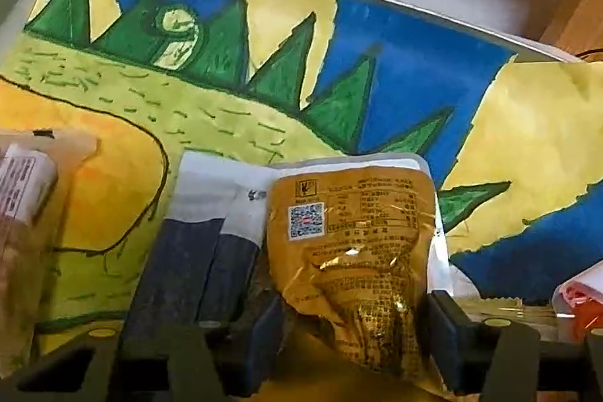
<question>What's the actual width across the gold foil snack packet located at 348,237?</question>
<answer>Approx. 5.2 cm</answer>
